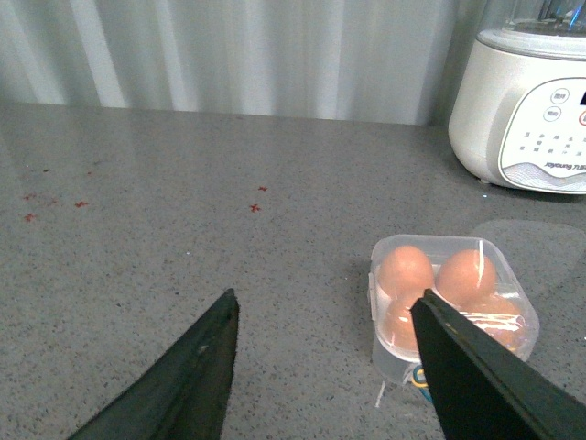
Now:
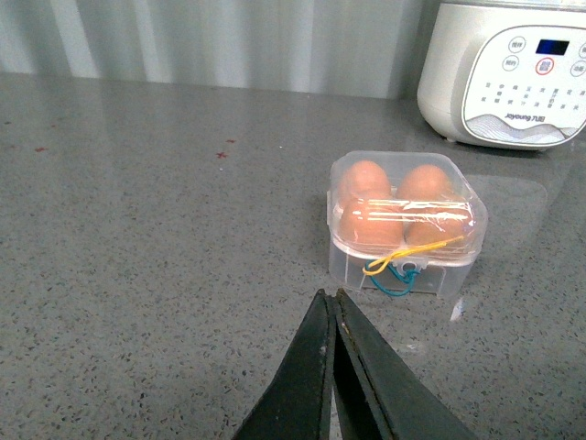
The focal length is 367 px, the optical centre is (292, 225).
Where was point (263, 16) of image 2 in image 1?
[289, 46]
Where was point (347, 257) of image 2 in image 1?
[393, 357]
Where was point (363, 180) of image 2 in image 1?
[406, 269]
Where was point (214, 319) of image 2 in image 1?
[265, 422]
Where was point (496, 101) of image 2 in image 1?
[536, 150]
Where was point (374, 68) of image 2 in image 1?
[403, 95]
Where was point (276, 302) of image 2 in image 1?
[323, 401]
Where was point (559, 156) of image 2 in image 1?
out of view
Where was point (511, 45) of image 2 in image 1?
[553, 96]
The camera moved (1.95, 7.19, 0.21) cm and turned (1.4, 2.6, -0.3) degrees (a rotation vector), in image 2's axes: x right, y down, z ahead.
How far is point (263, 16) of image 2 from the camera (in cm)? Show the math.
Match in image 1: (289, 46)
Lens distortion: small
With the camera's turn undone = (289, 46) rotated by (-1.4, -2.6, 0.3) degrees = (273, 57)
Shift in y = 57 - 16 = 41 px
Pixels from centre = 57 - 225 = -168 px
Depth = (focal length * move down - pixels from centre * move ahead) / shift = (367 * 7.19 - (-168) * 0.21) / 41 = (2638.73 - (-35.28)) / 41 = 2674.01 / 41 = 65.2 cm
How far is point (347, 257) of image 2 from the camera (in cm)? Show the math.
Match in image 1: (393, 357)
Lens distortion: small
With the camera's turn undone = (393, 357) rotated by (-1.4, -2.6, 0.3) degrees = (375, 366)
Shift in y = 366 - 257 = 109 px
Pixels from centre = 366 - 225 = 141 px
Depth = (focal length * move down - pixels from centre * move ahead) / shift = (367 * 7.19 - 141 * 0.21) / 109 = (2638.73 - 29.61) / 109 = 2609.12 / 109 = 23.9 cm
